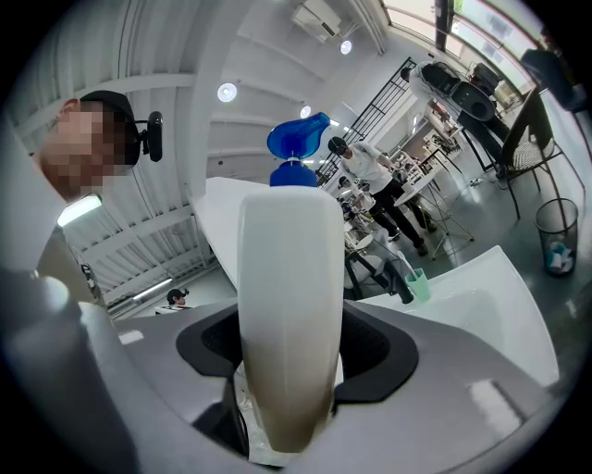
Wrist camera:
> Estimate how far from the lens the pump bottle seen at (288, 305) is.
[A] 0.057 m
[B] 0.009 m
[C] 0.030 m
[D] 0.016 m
A
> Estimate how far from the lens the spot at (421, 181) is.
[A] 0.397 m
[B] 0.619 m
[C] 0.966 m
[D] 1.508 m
C
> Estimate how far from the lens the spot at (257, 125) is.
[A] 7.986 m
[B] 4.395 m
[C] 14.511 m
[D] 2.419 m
B
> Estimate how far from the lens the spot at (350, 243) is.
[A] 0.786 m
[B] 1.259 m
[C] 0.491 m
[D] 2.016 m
D
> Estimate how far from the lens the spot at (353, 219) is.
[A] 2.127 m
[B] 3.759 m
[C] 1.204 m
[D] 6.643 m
B
